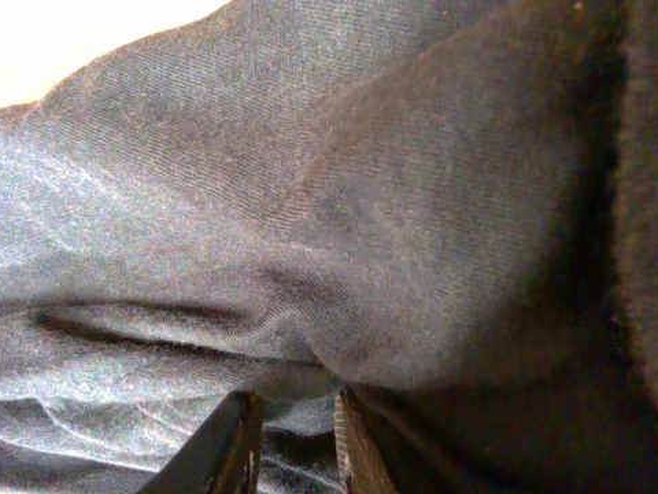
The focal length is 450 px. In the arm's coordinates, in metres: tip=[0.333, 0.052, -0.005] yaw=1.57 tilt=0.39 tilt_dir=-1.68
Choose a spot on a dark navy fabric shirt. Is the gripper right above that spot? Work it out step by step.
Dark navy fabric shirt: at (277, 206)
Spot straight below the gripper: (299, 406)
Offset right in the image ≈ -0.006 m
Offset up in the image ≈ 0.043 m
Image right, in the arm's axes = (cos(yaw), sin(yaw)) = (cos(1.57), sin(1.57)) = (0.001, 1.000)
Image up, in the arm's axes = (-sin(yaw), cos(yaw)) = (-1.000, 0.001)
Move = offset right · image right + offset up · image up = -0.006 · (0.001, 1.000) + 0.043 · (-1.000, 0.001) = (-0.043, -0.006) m
Target = tip + move = (0.333, 0.052) + (-0.043, -0.006) = (0.290, 0.046) m
Length of the move = √((-0.043)² + (-0.006)²) = 0.043 m
Lined up (within 0.02 m)? 0.043 ≥ 0.02, so no
